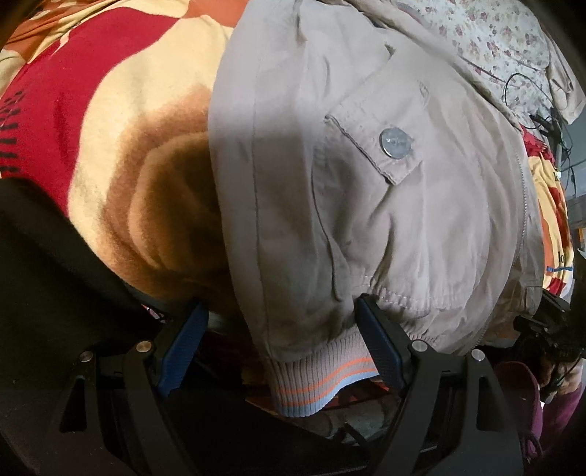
What's the distance to point x=236, y=268 from the camera position?

The camera depth at point x=236, y=268 is 0.082 m.

What distance is there between point x=337, y=286 and point x=267, y=100?

Measured in 3D, the distance from point x=337, y=286 to point x=267, y=100 is 0.080 m.

How far into the scene is point x=167, y=361, counting from the camera?

Point x=167, y=361 lies at roughly 0.063 m from the camera.

Estimate the camera's range to point x=267, y=100.

From the viewpoint of this photo, point x=267, y=100 is 0.075 m away.

Work out how far point x=177, y=62 is from the camera's viewpoint.

The distance from the camera to point x=177, y=62 is 0.072 m.

Under 0.13 m from the camera, point x=337, y=286?

Yes.

How far is point x=285, y=365 from me, looking through this camera?

The distance between the lens and point x=285, y=365 is 0.093 m.

In this picture, how far from the camera is point x=232, y=123?

From where the picture was taken, point x=232, y=123 is about 0.075 m away.

